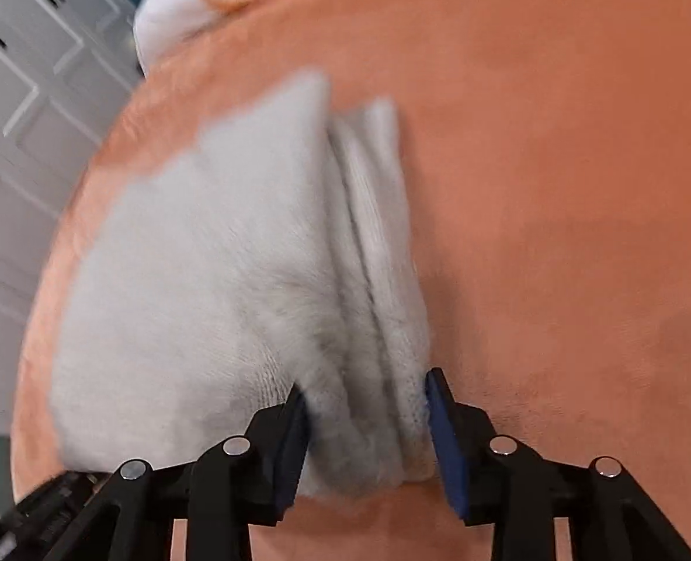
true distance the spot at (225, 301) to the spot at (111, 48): 1879 millimetres
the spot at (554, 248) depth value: 141 millimetres
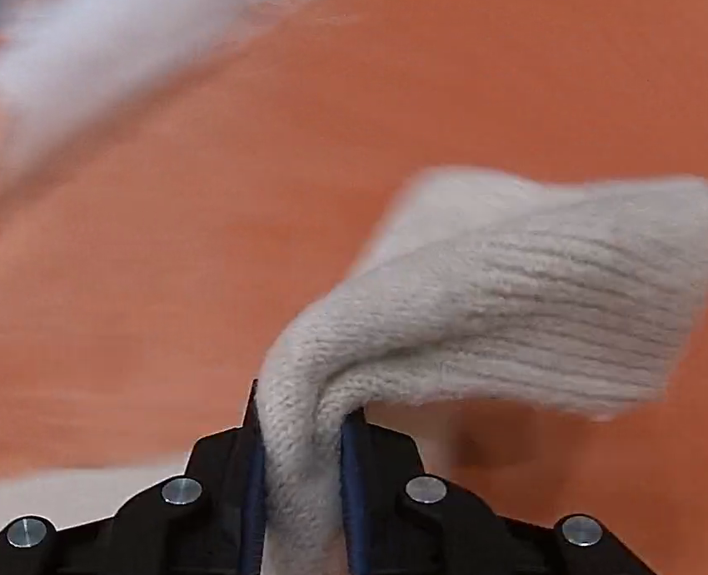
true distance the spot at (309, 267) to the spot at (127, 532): 240 millimetres
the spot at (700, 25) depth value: 335 millimetres
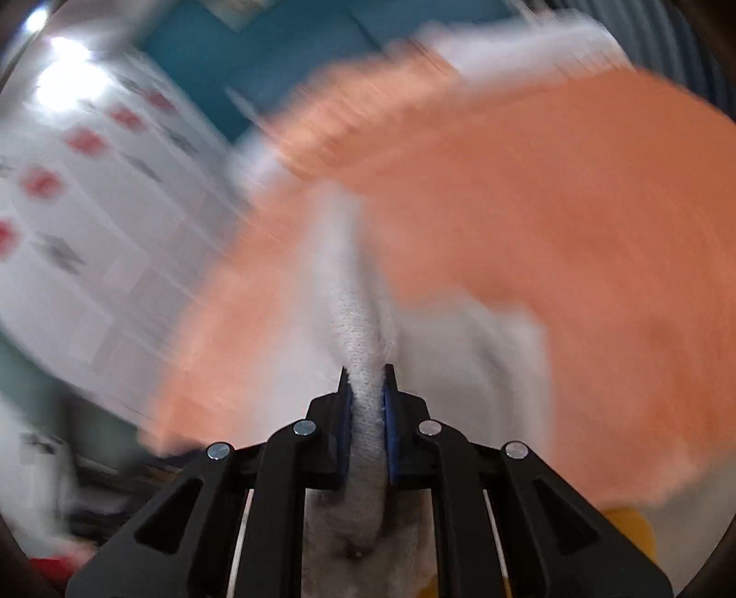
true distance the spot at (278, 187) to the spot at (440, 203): 927 millimetres
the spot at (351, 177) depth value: 712 millimetres
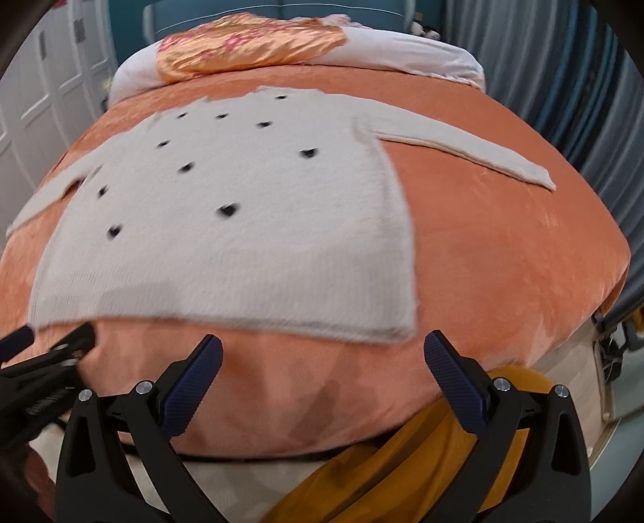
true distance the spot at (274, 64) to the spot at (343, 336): 960 millimetres
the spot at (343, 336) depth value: 178 millimetres
